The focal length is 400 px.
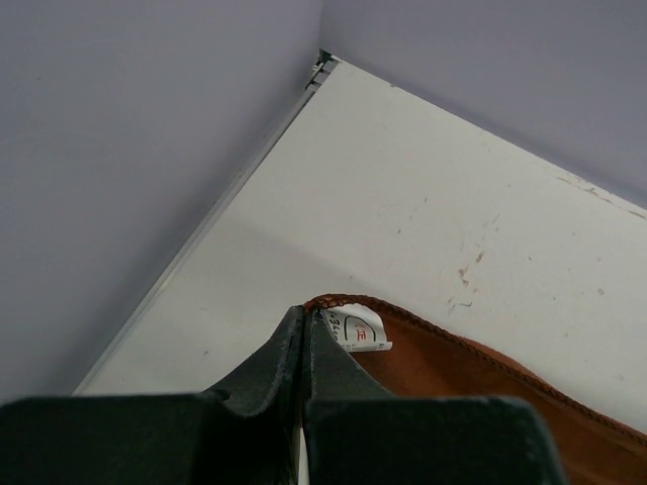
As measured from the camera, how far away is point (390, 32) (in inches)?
21.53

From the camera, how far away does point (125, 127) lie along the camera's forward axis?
330 mm

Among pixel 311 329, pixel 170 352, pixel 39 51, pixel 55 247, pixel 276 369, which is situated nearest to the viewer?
pixel 276 369

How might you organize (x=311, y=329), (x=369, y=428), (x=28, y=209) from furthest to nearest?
(x=28, y=209)
(x=311, y=329)
(x=369, y=428)

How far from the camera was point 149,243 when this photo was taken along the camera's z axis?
44.3cm

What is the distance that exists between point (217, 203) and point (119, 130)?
7.24 inches

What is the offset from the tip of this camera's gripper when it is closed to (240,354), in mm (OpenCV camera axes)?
(-89, 93, 278)

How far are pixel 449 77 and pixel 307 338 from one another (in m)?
0.553

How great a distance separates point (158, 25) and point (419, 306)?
0.380 metres

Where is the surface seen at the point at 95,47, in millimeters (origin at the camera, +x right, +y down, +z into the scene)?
(-161, -135, 267)

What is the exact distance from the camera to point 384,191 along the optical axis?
525 millimetres

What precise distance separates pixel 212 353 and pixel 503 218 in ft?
1.326

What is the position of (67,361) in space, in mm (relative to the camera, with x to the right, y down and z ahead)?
(-269, 118, 399)

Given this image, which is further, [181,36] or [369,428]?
[181,36]

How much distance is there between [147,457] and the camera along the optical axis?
0.030 m

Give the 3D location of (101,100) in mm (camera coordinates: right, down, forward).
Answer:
(-172, -109, 293)

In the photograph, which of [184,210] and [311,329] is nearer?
[311,329]

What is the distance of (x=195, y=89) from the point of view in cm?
39.0

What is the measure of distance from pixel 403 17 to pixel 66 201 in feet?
1.507

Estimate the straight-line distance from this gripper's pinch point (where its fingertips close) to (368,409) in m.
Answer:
0.116

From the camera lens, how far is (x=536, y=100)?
0.521 meters

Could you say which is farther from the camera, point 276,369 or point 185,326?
point 185,326

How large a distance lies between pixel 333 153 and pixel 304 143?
4.1 centimetres

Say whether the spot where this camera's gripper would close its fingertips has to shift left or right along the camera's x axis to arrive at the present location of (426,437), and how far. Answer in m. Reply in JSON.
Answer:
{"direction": "right", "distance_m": 0.016}

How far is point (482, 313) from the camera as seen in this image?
1.547 ft

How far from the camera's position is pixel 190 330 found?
1.413 feet

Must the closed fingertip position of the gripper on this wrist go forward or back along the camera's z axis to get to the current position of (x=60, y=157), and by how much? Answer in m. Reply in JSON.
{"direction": "forward", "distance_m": 0.135}
